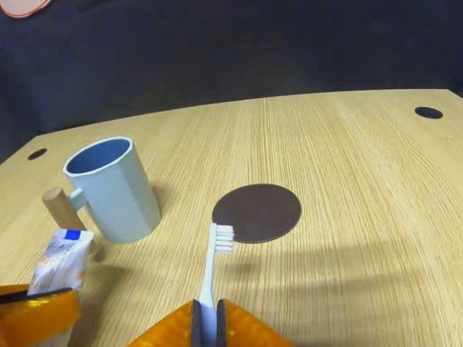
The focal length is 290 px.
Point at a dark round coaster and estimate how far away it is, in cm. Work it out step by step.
Pixel: (260, 209)
Endpoints: (212, 213), (300, 213)
Span in the image = 300 - 212 = 88 px
True span ≈ 8.7 cm
Depth = focal length · true span / span in the image = 290 · 8.7 / 88 = 28.7 cm
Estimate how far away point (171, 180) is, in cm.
36.7
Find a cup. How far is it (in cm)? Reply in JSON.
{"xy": [106, 177], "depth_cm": 23.3}
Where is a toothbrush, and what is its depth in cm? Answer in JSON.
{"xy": [220, 232], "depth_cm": 18.2}
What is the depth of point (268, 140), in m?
0.41
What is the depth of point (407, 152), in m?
0.31
